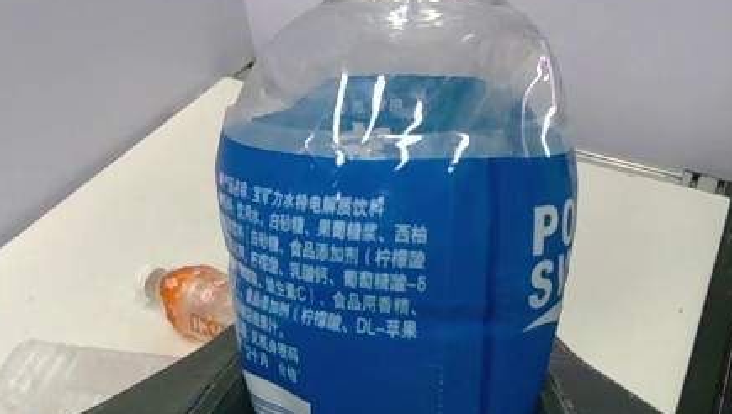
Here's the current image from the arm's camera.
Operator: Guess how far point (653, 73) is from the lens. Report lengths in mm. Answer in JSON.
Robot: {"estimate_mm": 829}
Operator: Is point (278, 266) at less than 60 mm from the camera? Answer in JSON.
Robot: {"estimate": false}
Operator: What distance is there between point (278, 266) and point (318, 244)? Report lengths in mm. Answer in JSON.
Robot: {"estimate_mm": 7}
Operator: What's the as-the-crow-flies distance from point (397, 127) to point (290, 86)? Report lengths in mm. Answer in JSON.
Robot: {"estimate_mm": 16}
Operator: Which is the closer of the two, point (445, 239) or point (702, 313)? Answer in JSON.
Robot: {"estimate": "point (445, 239)"}
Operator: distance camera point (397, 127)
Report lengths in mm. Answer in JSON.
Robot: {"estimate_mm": 84}
